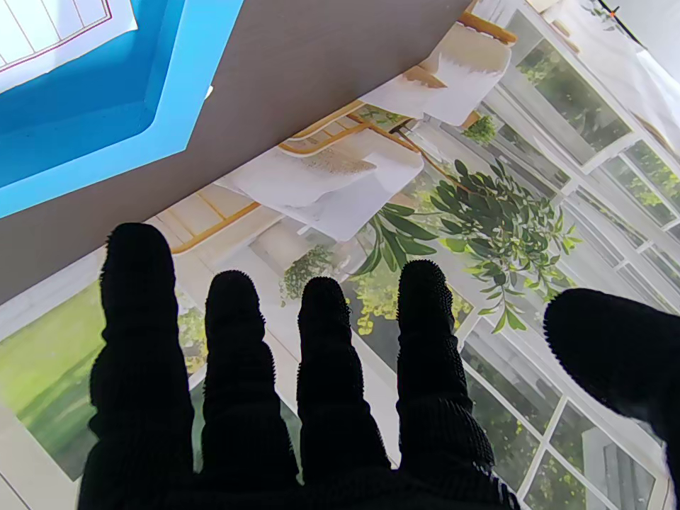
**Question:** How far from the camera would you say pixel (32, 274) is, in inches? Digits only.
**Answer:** 16.7

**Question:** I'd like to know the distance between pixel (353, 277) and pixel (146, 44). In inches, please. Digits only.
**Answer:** 15.9

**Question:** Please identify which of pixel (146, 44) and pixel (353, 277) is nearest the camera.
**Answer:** pixel (146, 44)

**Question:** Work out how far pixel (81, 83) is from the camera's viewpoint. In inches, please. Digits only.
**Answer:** 9.9

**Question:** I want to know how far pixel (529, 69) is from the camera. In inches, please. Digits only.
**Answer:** 34.6

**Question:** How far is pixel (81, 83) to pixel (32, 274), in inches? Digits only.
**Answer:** 11.3

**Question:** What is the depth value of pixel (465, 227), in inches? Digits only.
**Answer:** 27.5

